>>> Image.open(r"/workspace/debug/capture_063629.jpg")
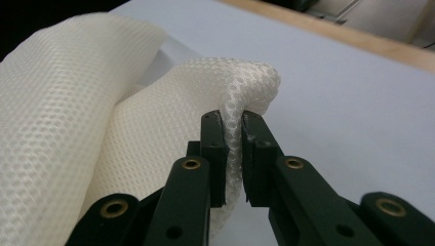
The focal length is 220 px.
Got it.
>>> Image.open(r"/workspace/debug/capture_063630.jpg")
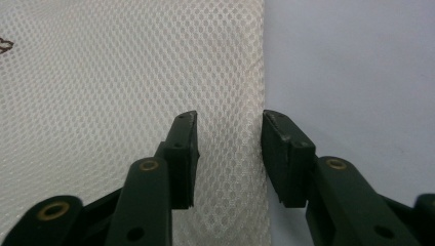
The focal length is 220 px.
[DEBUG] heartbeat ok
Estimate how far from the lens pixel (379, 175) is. Depth: 10.1 centimeters.
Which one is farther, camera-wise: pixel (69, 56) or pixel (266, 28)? Pixel (69, 56) is further away.
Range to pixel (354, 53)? It's about 12.7 centimeters away.
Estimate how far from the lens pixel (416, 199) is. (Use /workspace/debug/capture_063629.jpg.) I'd estimate 17.5 centimeters.
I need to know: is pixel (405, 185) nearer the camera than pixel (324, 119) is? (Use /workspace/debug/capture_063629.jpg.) yes
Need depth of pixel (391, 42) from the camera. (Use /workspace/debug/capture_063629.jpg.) Close to 30.9 centimeters.
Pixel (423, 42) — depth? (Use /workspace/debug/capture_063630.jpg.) Roughly 12.3 centimeters from the viewpoint.
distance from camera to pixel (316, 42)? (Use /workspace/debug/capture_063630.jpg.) The camera is 13.4 centimeters from pixel (316, 42).
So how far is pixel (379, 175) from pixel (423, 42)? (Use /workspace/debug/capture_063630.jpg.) Somewhere around 8.3 centimeters.
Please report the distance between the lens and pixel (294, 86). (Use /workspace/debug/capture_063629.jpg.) Pixel (294, 86) sits about 26.9 centimeters away.
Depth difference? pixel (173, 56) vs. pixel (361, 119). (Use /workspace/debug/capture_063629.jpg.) Around 12.0 centimeters, I think.
